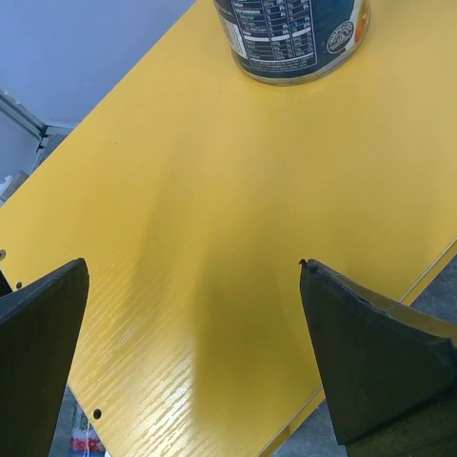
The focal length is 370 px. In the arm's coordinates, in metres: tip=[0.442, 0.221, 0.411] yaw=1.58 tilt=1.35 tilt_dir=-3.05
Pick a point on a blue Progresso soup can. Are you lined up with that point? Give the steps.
Blue Progresso soup can: at (287, 42)
Spot straight below the gripper: (226, 300)
Gap right in the image ~ 0.050 m
Gap up in the image ~ 0.121 m
Image right, in the arm's axes = (cos(yaw), sin(yaw)) = (cos(1.58), sin(1.58)) = (-0.009, 1.000)
Image up, in the arm's axes = (-sin(yaw), cos(yaw)) = (-1.000, -0.009)
Move = gap right * image right + gap up * image up = 0.050 * (-0.009, 1.000) + 0.121 * (-1.000, -0.009) = (-0.121, 0.049) m
Target = tip + move = (0.442, 0.221) + (-0.121, 0.049) = (0.321, 0.270) m
Distance to move = sqrt((-0.121)**2 + 0.049**2) = 0.131 m
Lined up (within 0.02 m)? 0.131 >= 0.02, so no
